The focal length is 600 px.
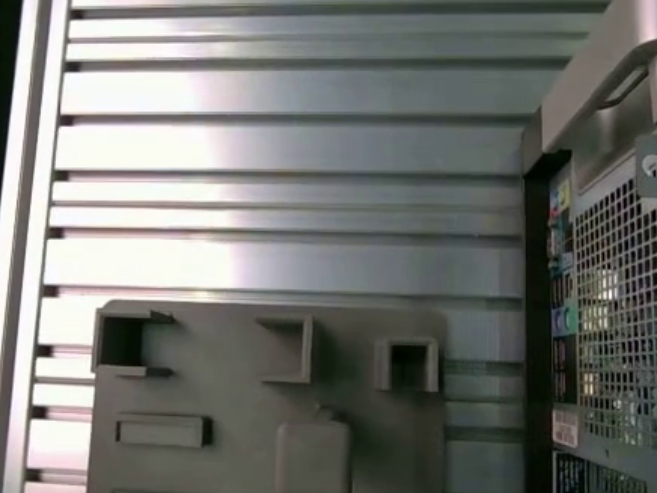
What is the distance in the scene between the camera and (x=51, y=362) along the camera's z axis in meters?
0.370

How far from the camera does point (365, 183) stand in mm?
382

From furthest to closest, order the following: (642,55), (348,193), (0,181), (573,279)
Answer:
(0,181), (348,193), (573,279), (642,55)

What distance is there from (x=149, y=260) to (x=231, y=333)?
0.074m

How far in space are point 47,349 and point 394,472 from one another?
0.763ft

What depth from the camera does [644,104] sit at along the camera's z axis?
254 millimetres

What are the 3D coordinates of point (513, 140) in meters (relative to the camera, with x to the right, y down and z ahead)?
(0.113, -0.064, 0.380)

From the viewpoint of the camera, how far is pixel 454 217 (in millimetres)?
372

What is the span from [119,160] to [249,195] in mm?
93

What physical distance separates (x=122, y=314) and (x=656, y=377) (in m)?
0.267

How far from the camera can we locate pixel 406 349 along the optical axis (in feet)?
1.085

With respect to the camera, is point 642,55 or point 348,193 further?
point 348,193

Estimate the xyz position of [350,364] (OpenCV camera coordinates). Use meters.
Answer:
(0.013, 0.071, 0.357)

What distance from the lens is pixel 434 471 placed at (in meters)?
0.343

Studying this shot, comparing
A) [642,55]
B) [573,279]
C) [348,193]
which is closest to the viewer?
[642,55]

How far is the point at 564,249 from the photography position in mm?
330

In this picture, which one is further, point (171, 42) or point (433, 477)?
point (171, 42)

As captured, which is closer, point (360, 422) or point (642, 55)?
point (642, 55)

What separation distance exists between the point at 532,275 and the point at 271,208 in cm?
16.3

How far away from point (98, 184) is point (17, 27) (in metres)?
1.186

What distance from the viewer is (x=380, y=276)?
36.8 centimetres

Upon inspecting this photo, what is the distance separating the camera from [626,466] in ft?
0.797

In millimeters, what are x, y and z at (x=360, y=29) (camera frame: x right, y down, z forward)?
(21, -141, 404)
